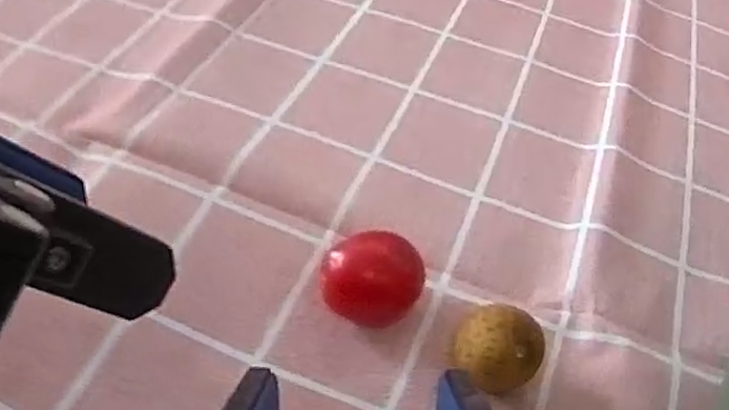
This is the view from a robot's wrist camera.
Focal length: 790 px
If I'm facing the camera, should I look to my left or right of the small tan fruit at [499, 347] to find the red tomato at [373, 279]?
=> right
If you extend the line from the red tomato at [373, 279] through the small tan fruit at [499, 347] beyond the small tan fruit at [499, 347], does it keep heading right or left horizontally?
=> right
